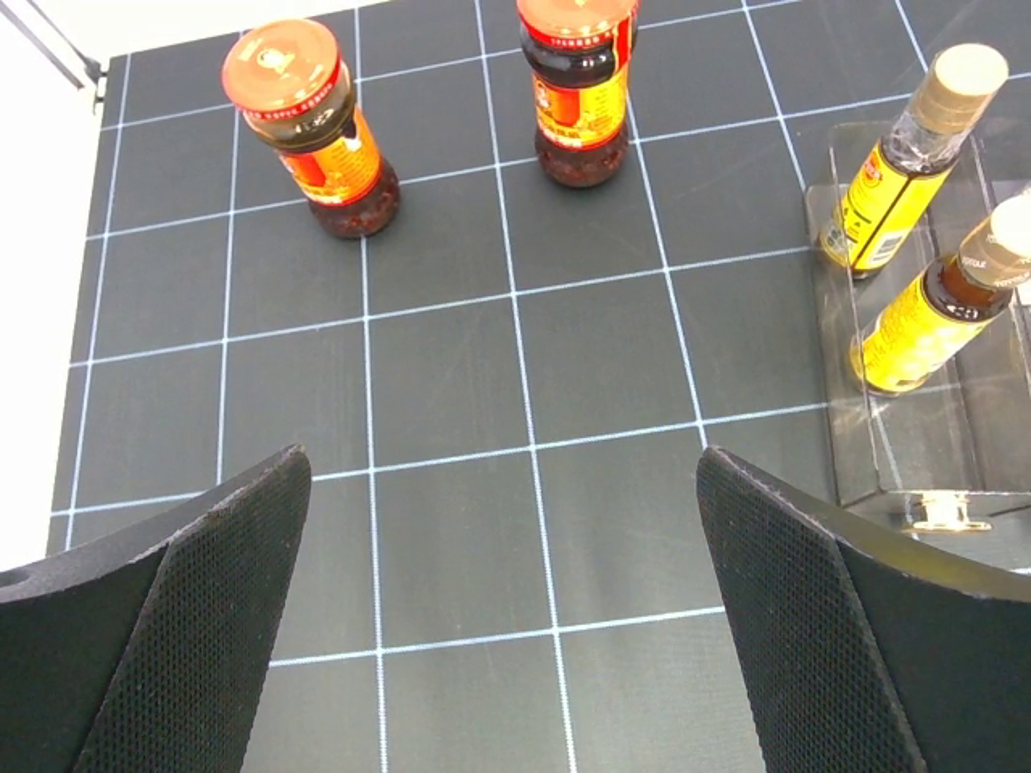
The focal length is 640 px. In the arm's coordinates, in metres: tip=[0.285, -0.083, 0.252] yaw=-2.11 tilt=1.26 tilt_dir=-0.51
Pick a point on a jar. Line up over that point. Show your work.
Jar: pixel (287, 81)
Going straight down, the gripper lands at: (554, 571)
Error right in the image ≈ -0.129 m
Error up in the image ≈ 0.242 m
Image right, in the arm's axes = (cos(yaw), sin(yaw)) = (cos(-2.11), sin(-2.11)) = (-0.513, -0.858)
Image up, in the arm's axes = (-sin(yaw), cos(yaw)) = (0.858, -0.513)
Move = error right * image right + error up * image up = -0.129 * (-0.513, -0.858) + 0.242 * (0.858, -0.513) = (0.274, -0.013) m
New position = tip + move = (0.285, -0.083) + (0.274, -0.013) = (0.559, -0.096) m
Length of the move = sqrt(0.274^2 + (-0.013)^2) = 0.274 m
Lined up to begin with (within 0.02 m)? 0.274 >= 0.02, so no
